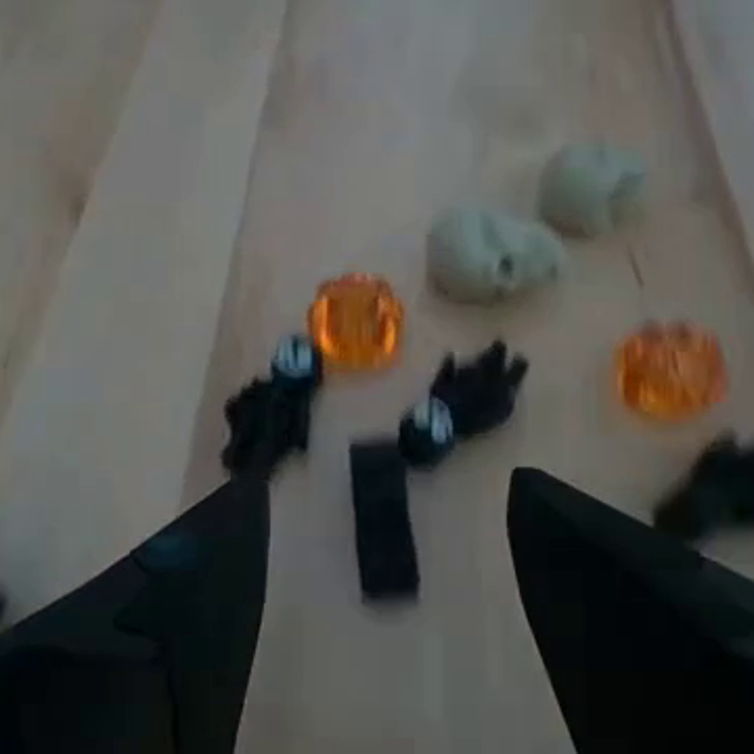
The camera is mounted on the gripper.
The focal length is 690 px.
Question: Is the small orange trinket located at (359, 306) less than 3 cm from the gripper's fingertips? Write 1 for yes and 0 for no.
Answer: 0

